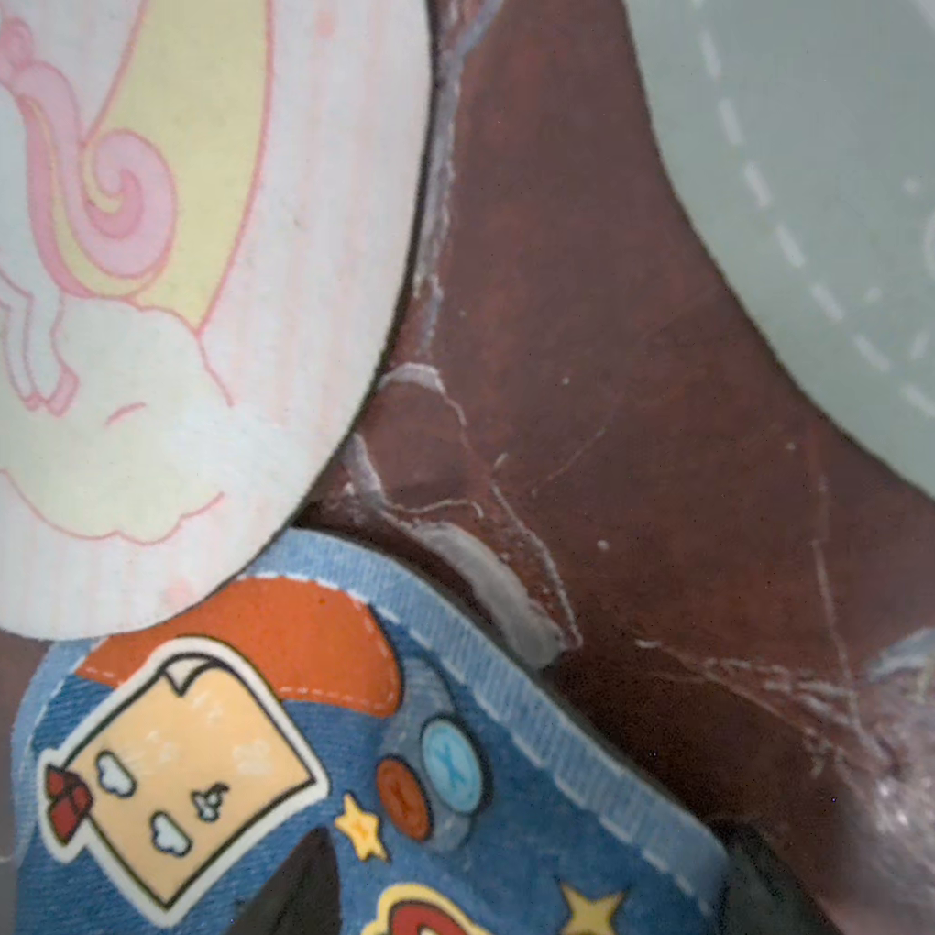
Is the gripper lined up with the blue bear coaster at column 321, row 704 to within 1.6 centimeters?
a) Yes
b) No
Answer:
b
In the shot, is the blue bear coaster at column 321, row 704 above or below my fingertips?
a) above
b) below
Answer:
a
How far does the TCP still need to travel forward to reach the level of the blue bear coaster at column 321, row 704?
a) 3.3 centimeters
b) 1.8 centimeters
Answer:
b
